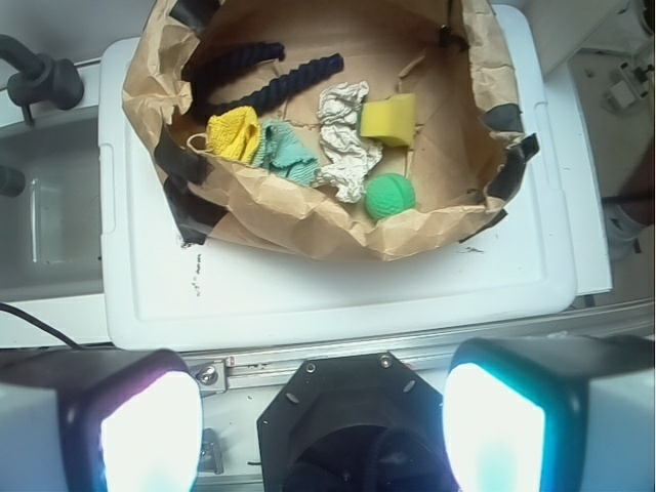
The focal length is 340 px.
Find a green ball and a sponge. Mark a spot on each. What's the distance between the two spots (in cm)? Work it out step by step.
Green ball: at (391, 192), depth ≈ 25.4 cm
Sponge: at (387, 120), depth ≈ 25.9 cm
Gap across the image ≈ 5.7 cm
Depth gap = 25.9 − 25.4 = 0.5 cm
Distance = √(gap across the image² + depth gap²) = √(5.7² + 0.5²) = 5.7 cm
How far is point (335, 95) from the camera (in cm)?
27.6
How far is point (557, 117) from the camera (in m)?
0.290
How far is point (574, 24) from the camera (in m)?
0.232
